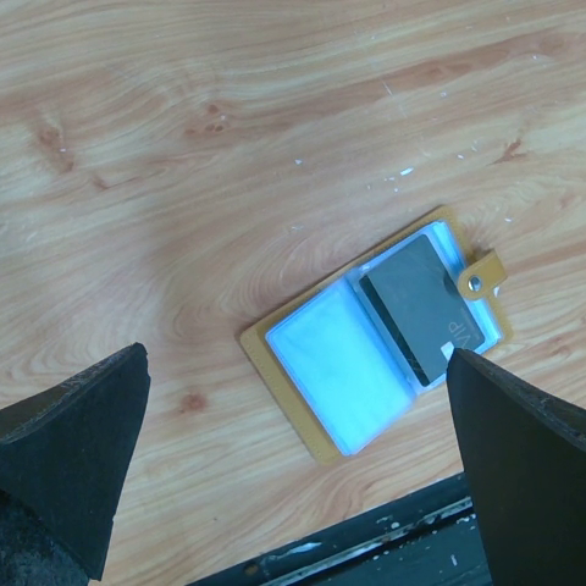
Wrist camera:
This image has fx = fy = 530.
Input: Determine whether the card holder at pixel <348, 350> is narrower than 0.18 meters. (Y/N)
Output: Y
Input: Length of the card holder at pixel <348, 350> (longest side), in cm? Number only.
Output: 16.6
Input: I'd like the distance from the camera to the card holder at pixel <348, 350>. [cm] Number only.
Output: 32.6
